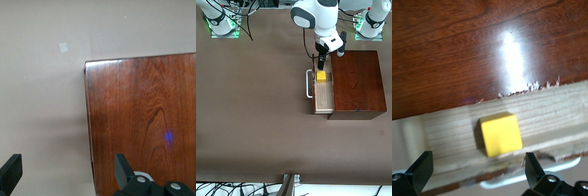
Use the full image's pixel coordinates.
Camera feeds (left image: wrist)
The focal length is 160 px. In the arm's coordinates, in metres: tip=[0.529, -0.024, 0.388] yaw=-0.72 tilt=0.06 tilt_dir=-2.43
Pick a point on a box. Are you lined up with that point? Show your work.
Box: pixel (146, 122)
Spot straight below the gripper: (76, 101)
Gap right in the picture ≈ 0.160 m
Gap up in the picture ≈ -0.018 m
Picture right, in the arm's axes = (cos(yaw), sin(yaw)) = (cos(-0.72), sin(-0.72)) = (0.752, -0.659)
Picture up, in the arm's axes = (-sin(yaw), cos(yaw)) = (0.659, 0.752)
Move = gap right × picture right + gap up × picture up = 0.160 × (0.752, -0.659) + (-0.018) × (0.659, 0.752) = (0.108, -0.119) m
Target = tip + move = (0.529, -0.024) + (0.108, -0.119) = (0.637, -0.143) m
Length of the move = √(0.108² + (-0.119)²) = 0.161 m
Lined up (within 0.02 m)? 0.161 ≥ 0.02, so no
